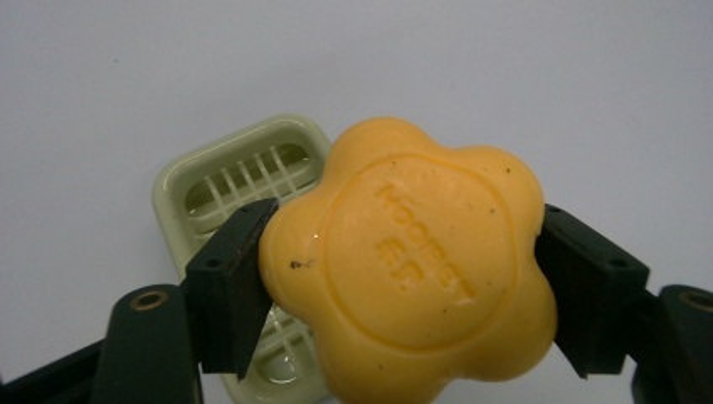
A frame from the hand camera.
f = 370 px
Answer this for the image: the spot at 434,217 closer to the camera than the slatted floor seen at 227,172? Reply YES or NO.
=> YES
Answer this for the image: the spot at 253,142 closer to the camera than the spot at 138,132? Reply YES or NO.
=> YES
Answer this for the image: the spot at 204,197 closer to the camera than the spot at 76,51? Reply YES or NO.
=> YES
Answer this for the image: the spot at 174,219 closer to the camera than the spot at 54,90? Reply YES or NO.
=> YES
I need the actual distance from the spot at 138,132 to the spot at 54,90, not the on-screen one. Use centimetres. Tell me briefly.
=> Looks like 6.3 cm.
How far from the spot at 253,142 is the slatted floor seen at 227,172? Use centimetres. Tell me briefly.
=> About 2.0 cm apart.
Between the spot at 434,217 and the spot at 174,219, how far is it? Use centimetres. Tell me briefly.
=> I get 13.2 cm.
